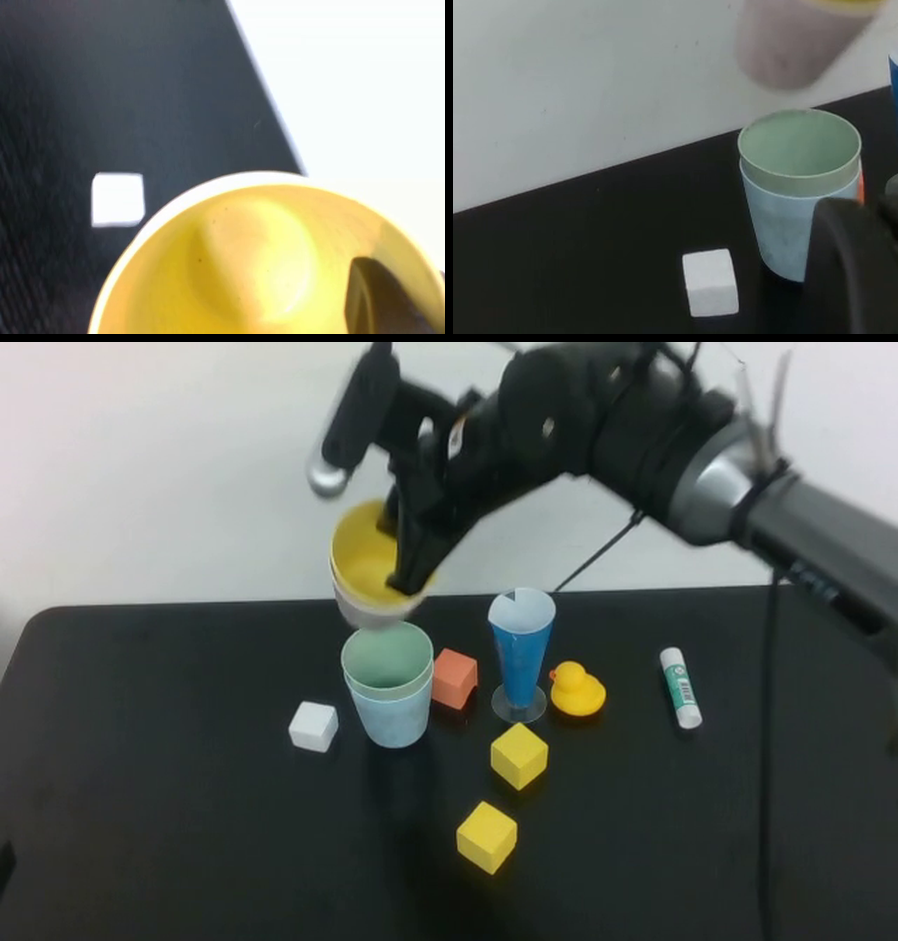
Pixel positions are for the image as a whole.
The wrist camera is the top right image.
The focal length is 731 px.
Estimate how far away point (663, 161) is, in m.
0.69
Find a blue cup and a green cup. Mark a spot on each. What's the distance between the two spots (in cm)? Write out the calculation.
Blue cup: at (780, 231), depth ≈ 49.9 cm
Green cup: at (801, 151), depth ≈ 53.9 cm
Difference across the image ≈ 5.6 cm
Depth difference = 53.9 - 49.9 = 4.0 cm
Distance = √(difference across the image² + depth difference²) = √(5.6² + 4.0²) = 6.9 cm
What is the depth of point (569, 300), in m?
0.55
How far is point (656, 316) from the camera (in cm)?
52.1
